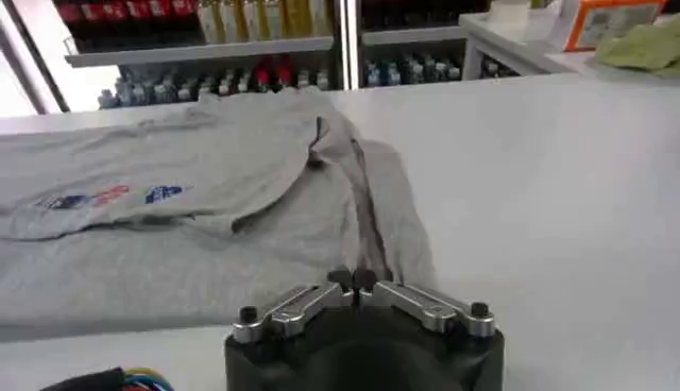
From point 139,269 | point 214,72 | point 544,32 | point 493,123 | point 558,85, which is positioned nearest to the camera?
point 139,269

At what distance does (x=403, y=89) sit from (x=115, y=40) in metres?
1.131

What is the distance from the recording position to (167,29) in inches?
45.98

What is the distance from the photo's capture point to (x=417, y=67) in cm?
126.6

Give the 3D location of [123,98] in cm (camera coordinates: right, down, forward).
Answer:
(-79.3, -37.4, 125.5)

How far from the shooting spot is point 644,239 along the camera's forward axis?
0.843ft

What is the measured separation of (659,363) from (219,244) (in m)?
0.281

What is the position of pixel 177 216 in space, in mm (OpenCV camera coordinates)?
(-140, 12, 295)

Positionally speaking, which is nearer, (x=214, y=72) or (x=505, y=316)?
(x=505, y=316)

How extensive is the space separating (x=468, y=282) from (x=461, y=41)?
1368 millimetres

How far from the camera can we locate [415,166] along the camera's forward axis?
354 mm

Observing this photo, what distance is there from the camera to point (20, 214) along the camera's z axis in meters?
0.313

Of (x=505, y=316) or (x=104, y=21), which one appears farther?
(x=104, y=21)

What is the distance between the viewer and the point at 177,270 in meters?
0.251

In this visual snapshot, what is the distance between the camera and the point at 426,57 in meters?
1.338

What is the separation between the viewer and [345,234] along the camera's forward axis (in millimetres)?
270

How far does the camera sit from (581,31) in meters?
0.641

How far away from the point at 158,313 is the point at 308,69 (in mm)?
1280

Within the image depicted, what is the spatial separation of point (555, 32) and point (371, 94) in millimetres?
458

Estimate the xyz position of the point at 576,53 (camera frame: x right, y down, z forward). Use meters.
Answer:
(0.441, -0.282, 0.661)

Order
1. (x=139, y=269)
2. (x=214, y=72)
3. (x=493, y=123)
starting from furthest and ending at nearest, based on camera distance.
(x=214, y=72), (x=493, y=123), (x=139, y=269)

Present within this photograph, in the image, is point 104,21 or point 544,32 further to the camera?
point 104,21

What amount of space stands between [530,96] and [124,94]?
1.331 meters
